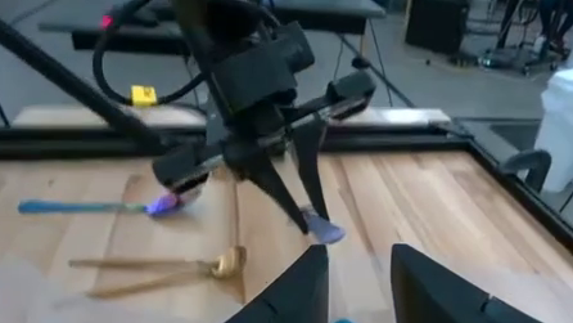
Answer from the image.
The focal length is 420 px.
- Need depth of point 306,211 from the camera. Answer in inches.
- 12.8 inches.
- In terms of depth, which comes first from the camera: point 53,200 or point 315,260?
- Point 315,260.
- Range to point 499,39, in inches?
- 188.0 inches.
